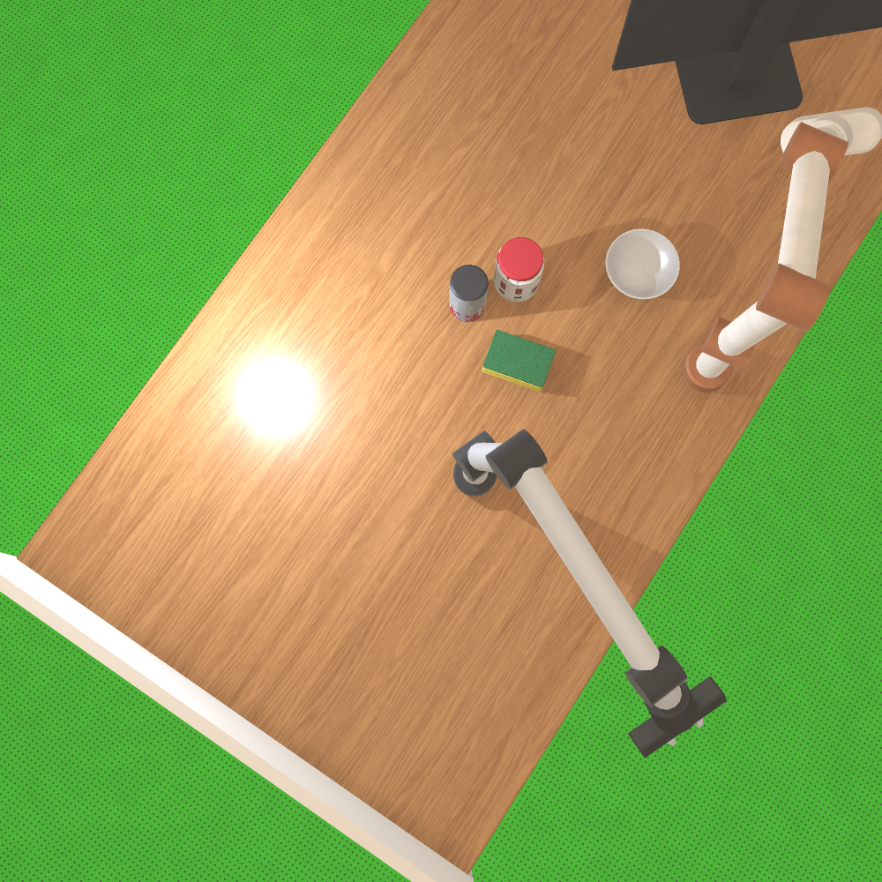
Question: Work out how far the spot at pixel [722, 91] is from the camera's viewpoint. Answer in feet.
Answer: 6.9

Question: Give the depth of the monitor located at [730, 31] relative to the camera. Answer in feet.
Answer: 6.3

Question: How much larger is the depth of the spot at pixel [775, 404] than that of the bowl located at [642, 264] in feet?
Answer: 3.0

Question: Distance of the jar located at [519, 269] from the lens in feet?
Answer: 6.3

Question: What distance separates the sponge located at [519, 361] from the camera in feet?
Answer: 6.4

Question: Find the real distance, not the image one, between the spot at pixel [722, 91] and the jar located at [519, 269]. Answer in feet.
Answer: 1.9

